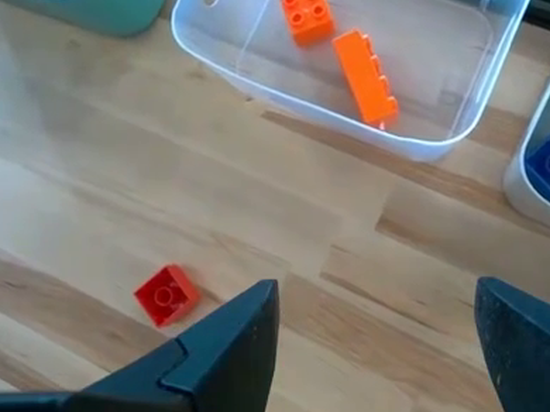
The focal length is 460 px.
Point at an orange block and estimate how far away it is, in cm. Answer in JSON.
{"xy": [306, 7], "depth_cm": 33.0}
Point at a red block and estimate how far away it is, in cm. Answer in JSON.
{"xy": [168, 295], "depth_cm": 32.9}
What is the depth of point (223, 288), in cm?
34.1
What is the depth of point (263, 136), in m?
0.35
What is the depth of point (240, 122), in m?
0.36
